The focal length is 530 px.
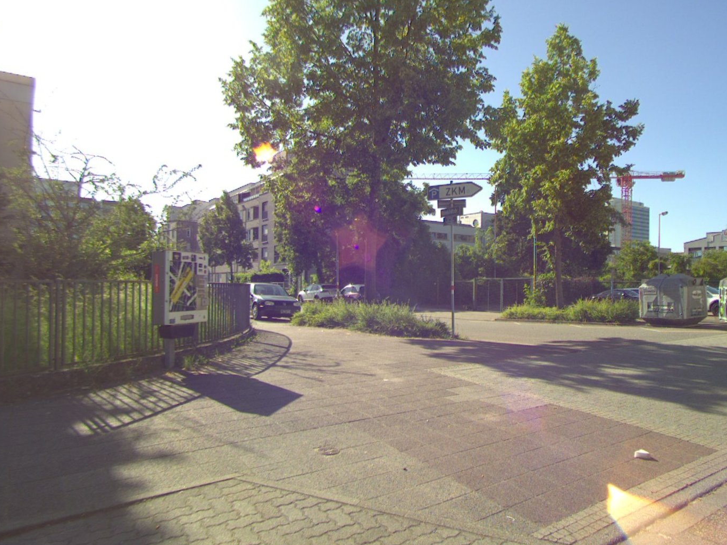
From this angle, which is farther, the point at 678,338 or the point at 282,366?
the point at 678,338

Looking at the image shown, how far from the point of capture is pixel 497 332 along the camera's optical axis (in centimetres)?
1422

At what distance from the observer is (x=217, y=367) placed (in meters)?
7.89

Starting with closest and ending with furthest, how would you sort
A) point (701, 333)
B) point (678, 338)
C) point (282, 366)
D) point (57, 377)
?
point (57, 377), point (282, 366), point (678, 338), point (701, 333)

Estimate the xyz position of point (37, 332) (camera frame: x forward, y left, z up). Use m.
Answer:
(7.12, 4.21, -0.76)

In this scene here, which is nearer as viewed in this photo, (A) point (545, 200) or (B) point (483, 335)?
(B) point (483, 335)

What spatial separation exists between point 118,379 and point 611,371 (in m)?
7.03

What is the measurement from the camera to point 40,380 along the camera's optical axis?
6.27 metres

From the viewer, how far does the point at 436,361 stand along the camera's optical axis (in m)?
8.48

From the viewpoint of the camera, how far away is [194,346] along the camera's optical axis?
8.87 metres

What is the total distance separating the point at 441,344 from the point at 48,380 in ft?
22.5

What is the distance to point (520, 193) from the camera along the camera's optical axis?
2013 centimetres

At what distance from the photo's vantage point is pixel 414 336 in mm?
12370

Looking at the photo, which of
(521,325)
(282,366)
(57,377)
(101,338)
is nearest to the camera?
(57,377)

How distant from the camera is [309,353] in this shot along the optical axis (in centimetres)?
935

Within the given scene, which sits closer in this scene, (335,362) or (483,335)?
(335,362)

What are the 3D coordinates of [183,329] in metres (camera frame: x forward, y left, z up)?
(7.98, 2.65, -0.81)

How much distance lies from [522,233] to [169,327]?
4643 centimetres

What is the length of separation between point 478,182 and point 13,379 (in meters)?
9.66

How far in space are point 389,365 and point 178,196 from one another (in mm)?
6887

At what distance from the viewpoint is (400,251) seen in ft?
131

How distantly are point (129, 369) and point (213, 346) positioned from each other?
2.18m

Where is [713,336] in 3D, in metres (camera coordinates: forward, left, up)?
(12.21, -8.44, -1.48)
